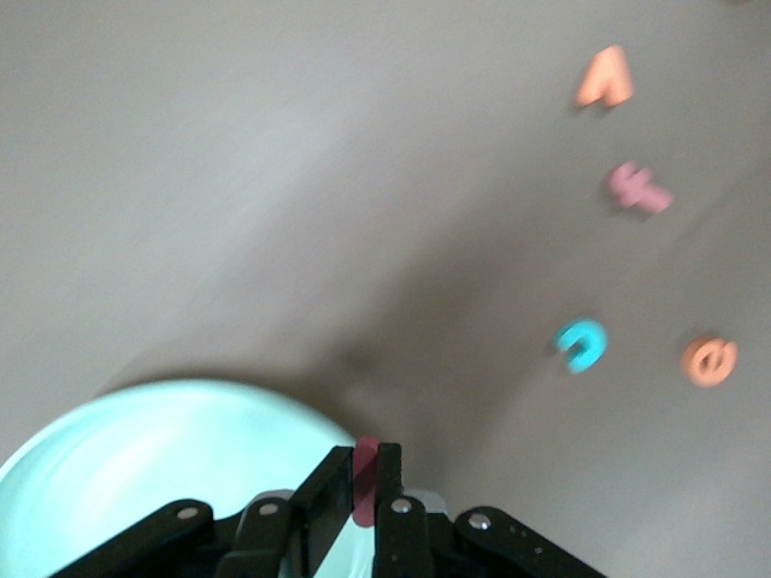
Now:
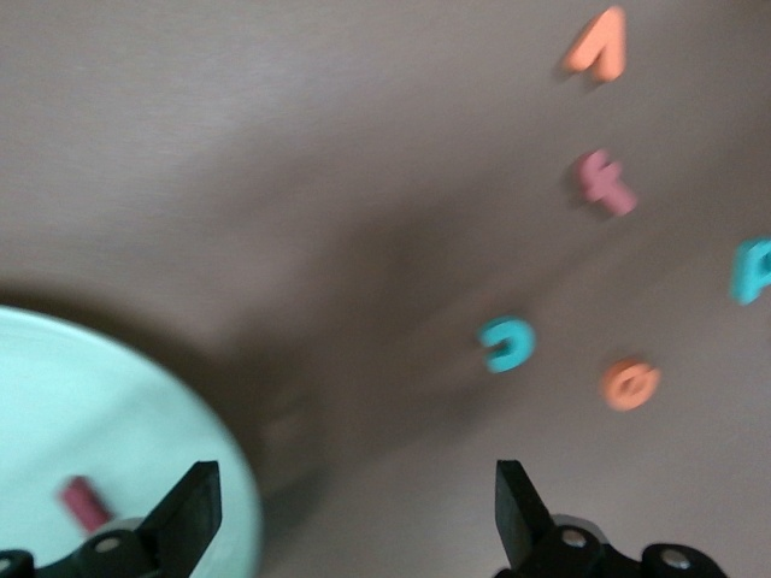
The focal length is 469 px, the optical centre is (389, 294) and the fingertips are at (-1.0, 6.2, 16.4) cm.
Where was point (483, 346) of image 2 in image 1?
[560, 351]
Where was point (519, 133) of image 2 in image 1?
[549, 164]
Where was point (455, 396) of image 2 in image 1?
[546, 398]
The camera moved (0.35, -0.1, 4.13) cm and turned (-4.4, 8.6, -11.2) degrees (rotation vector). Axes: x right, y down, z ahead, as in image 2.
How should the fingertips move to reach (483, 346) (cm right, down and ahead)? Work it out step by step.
In image 1: (560, 351)
Lens distortion: small, but the parallax is too slight for a reliable depth
Depth by eye ≈ 21.9 cm
Right of the camera = (x - centre x) × depth / focal length = (483 - 389) × 21.9 / 469 = 4.4 cm
Down from the camera = (y - centre y) × depth / focal length = (346 - 294) × 21.9 / 469 = 2.4 cm
Offset = (right, down, depth) - fingertips = (4.4, 2.4, 21.9) - (-1.0, 6.2, 16.4) = (5.4, -3.8, 5.5) cm
Is that point where the fingertips would close? no
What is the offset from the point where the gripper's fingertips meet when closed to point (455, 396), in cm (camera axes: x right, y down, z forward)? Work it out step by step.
In image 1: (546, 398)
Lens distortion: small
With the camera's turn undone = (546, 398) rotated by (4.4, -8.6, 11.2) degrees = (451, 378)
Shift in y = 378 - 396 = -18 px
Pixels from centre = 378 - 294 = 84 px
Depth = (focal length × move down - pixels from centre × move ahead) / shift = (469 × (-0.1) - 84 × 4.13) / (-18) = (-46.9 - 346.92) / (-18) = -393.82 / (-18) = 21.9 cm
Right of the camera = (x - centre x) × depth / focal length = (455 - 389) × 21.9 / 469 = 3.1 cm
Down from the camera = (y - centre y) × depth / focal length = (396 - 294) × 21.9 / 469 = 4.8 cm
Offset = (right, down, depth) - fingertips = (3.1, 4.8, 21.9) - (-1.0, 6.2, 16.4) = (4.1, -1.4, 5.5) cm
Is that point where the fingertips would close? no
